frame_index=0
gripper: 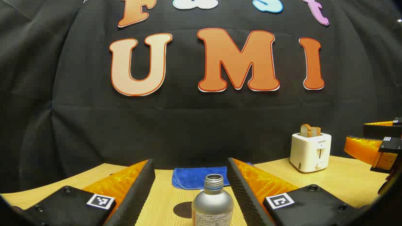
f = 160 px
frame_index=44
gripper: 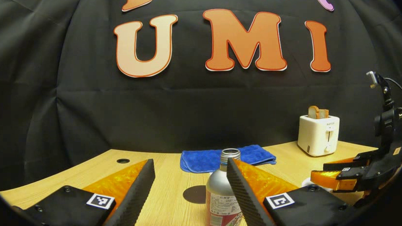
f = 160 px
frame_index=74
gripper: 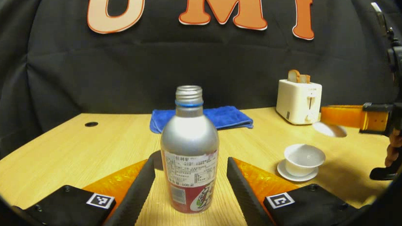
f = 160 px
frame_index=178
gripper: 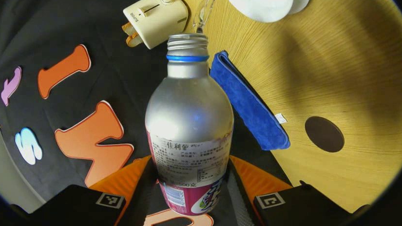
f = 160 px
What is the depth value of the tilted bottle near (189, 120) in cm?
8.5 cm
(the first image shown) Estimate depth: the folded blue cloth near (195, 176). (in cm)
52.8 cm
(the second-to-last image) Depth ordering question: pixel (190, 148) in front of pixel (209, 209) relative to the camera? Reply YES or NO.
YES
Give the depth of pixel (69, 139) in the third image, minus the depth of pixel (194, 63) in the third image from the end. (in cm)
-22.5 cm
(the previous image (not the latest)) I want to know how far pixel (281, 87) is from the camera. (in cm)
56.8 cm
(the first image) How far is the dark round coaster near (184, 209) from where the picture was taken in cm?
33.2 cm
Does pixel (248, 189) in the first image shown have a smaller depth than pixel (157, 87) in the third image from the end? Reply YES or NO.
YES
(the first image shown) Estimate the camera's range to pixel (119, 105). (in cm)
56.9 cm
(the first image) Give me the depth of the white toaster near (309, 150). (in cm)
43.9 cm
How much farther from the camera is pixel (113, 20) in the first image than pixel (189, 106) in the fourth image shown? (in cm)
46.2 cm
